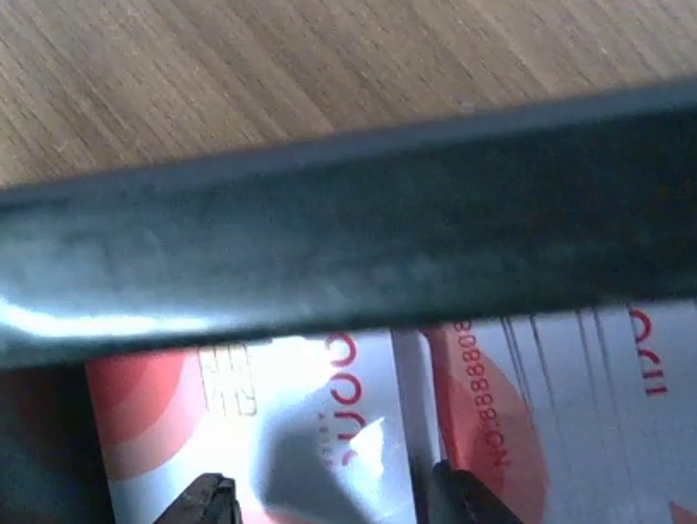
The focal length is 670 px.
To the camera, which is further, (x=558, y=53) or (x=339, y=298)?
(x=558, y=53)

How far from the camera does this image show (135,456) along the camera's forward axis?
0.107 meters

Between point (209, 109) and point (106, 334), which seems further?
point (209, 109)

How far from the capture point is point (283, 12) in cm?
10.9

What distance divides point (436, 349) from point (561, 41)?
0.165 feet

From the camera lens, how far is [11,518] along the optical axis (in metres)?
0.094

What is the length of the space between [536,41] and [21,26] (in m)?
0.089

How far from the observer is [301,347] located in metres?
0.096

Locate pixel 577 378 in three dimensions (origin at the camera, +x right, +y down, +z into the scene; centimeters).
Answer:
(3.2, 1.6, 9.4)

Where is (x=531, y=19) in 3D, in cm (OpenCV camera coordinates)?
(2.8, -3.7, 10.2)

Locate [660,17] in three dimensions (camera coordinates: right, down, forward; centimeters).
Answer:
(4.6, -3.6, 9.9)

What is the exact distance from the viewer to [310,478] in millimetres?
98

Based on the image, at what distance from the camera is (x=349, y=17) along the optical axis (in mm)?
107

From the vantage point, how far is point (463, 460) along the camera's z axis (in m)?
0.098

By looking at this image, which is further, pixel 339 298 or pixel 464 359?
pixel 464 359

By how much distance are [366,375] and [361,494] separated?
18 mm

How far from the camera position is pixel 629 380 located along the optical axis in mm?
92

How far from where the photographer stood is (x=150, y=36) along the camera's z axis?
113 mm

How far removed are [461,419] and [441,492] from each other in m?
0.013

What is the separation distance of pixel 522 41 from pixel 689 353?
0.051m

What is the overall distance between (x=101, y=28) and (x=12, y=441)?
2.75 inches
